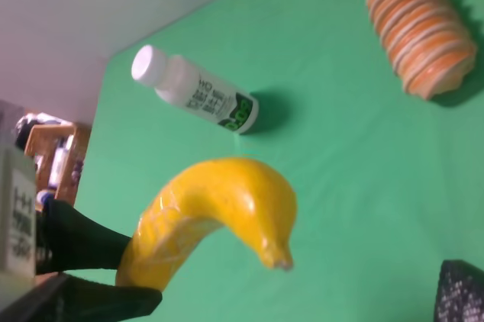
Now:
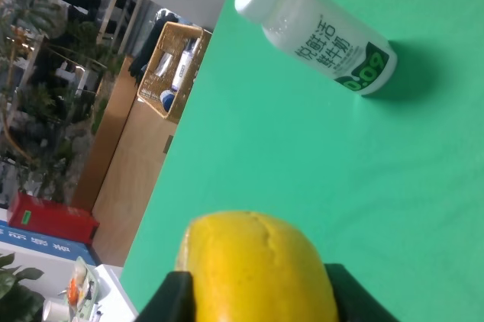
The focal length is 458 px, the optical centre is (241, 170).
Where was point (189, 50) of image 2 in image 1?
[62, 147]
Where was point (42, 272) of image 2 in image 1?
out of view
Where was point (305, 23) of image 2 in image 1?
[189, 82]
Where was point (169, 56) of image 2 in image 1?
[40, 157]
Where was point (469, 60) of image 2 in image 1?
[306, 93]
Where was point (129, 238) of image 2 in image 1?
out of view
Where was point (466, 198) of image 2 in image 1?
[328, 181]
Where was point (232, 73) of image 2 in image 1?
[122, 147]
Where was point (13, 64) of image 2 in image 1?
out of view
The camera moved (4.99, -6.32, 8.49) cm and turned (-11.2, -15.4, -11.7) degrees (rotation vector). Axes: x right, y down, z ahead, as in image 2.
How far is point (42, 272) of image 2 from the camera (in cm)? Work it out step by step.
In image 1: out of view, so can't triangulate
Depth by eye ≈ 240.6 cm
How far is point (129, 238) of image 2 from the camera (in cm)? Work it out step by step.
In image 1: out of view, so can't triangulate
Depth by eye ≈ 266.1 cm
